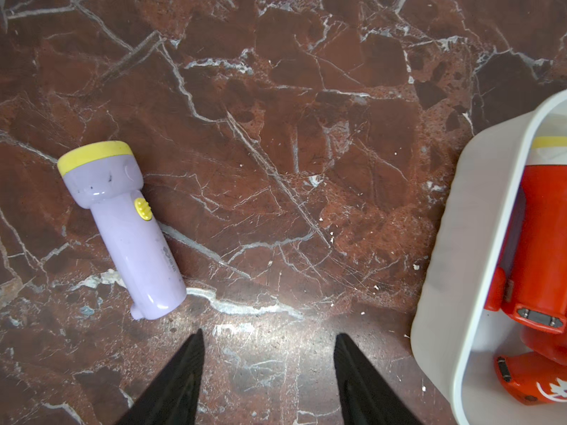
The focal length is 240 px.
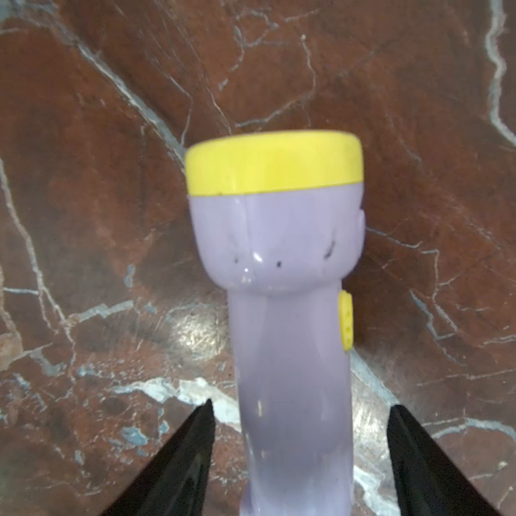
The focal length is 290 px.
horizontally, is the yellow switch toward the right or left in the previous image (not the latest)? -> left
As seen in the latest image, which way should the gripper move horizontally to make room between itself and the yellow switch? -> left
